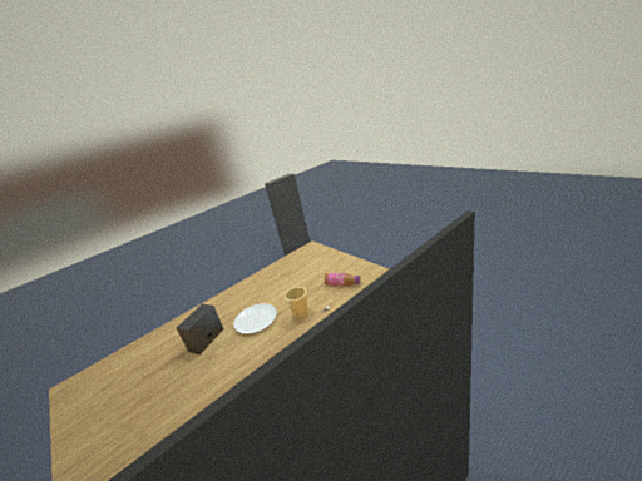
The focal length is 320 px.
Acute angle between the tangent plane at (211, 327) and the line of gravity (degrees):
1 degree
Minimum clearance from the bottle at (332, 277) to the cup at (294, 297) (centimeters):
12 centimetres
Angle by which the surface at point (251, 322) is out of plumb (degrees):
90 degrees
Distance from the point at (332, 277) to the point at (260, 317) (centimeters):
27 centimetres
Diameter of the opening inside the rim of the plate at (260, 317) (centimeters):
13 centimetres
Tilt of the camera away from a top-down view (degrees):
64 degrees
